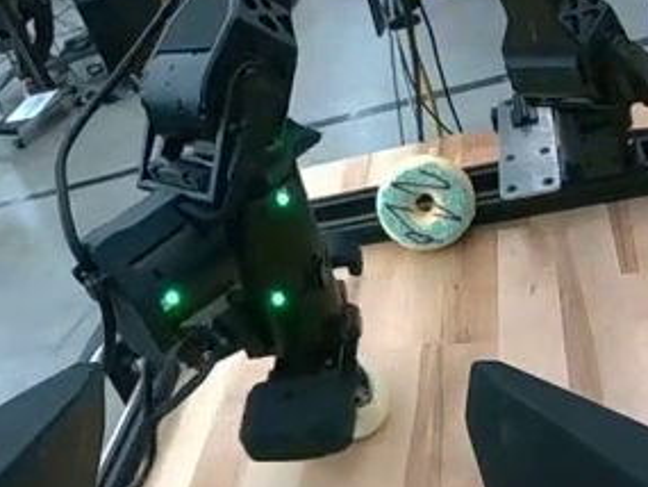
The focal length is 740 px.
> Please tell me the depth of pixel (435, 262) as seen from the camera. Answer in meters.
0.662 m
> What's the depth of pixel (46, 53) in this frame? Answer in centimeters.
482.4 cm
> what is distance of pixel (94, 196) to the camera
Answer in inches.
137.4 in
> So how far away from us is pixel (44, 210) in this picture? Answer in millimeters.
3551 mm
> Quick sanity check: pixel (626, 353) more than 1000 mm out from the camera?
No
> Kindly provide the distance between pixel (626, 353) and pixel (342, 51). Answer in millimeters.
3655 mm
